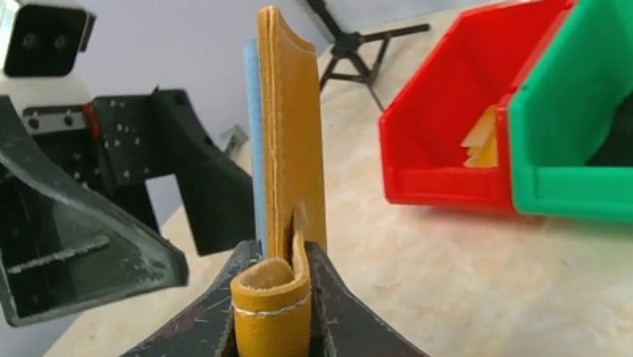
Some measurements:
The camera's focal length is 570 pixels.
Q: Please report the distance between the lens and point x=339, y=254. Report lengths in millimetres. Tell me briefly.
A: Depth: 496 millimetres.
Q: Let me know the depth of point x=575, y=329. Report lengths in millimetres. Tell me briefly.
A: Roughly 313 millimetres from the viewpoint.
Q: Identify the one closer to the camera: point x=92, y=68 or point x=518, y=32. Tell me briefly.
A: Point x=518, y=32 is in front.
